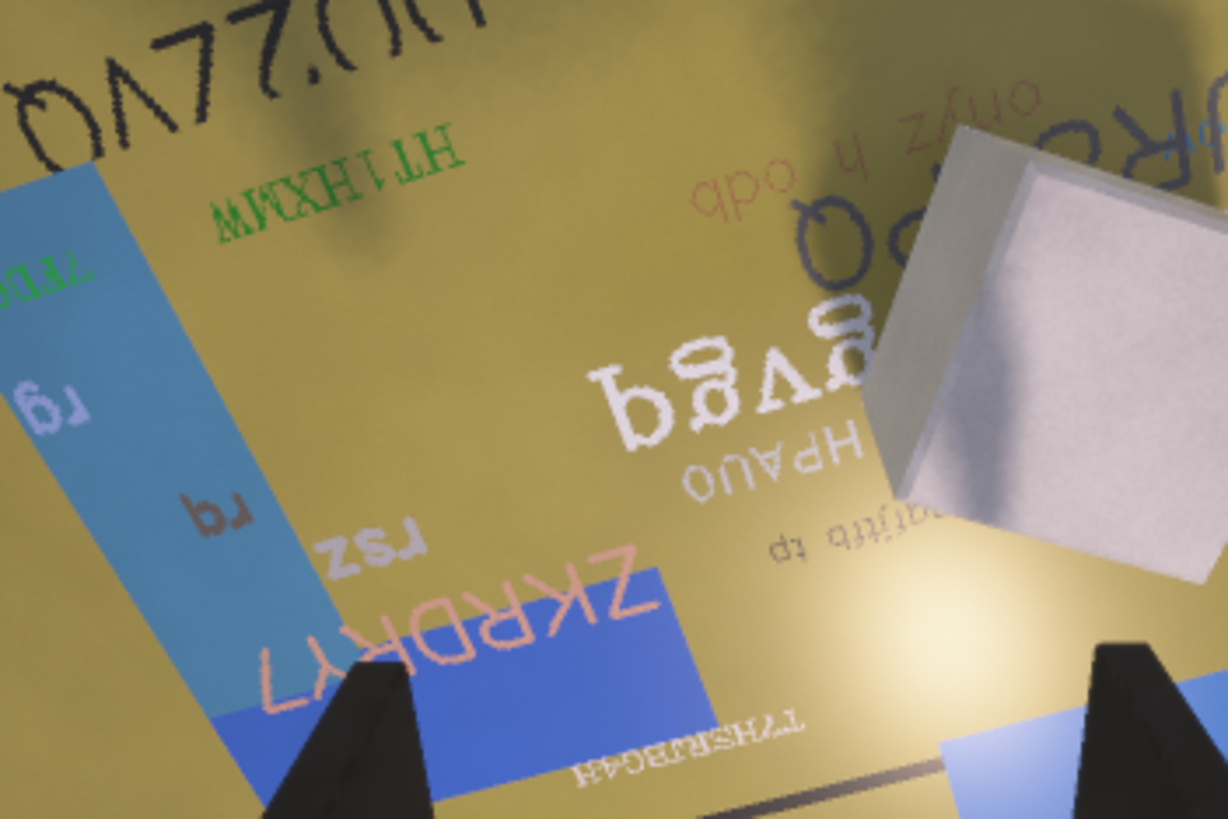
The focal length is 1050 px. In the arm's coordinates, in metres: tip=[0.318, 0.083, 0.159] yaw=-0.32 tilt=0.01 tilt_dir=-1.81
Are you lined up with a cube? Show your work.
Cube: pixel (1096, 358)
Going straight down, the gripper lands at: (746, 469)
Gap right in the picture ≈ 0.044 m
Gap up in the picture ≈ 0.033 m
Picture right, in the arm's axes = (cos(yaw), sin(yaw)) = (cos(-0.32), sin(-0.32)) = (0.949, -0.315)
Picture up, in the arm's axes = (-sin(yaw), cos(yaw)) = (0.315, 0.949)
Move = gap right * picture right + gap up * picture up = 0.044 * (0.949, -0.315) + 0.033 * (0.315, 0.949) = (0.052, 0.017) m
Goal = tip + move = (0.318, 0.083) + (0.052, 0.017) = (0.370, 0.100) m
Length of the move = sqrt(0.052^2 + 0.017^2) = 0.055 m
Lined up (within 0.02 m)? 0.055 >= 0.02, so no
